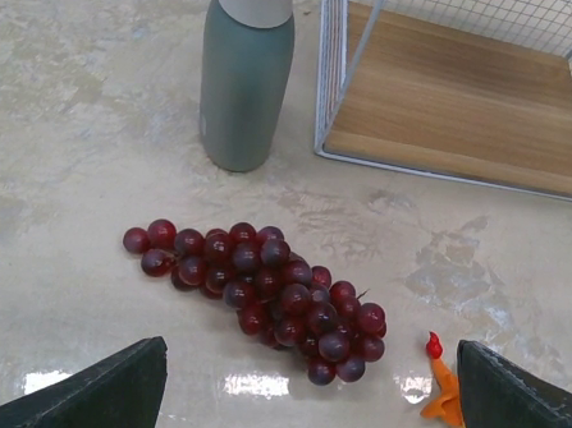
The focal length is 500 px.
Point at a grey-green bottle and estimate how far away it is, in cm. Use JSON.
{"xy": [250, 23], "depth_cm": 29.9}
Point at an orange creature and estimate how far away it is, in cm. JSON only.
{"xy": [444, 408], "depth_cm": 37.4}
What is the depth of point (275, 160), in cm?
43.6
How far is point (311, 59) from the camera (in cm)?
49.0
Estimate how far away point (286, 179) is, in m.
0.432
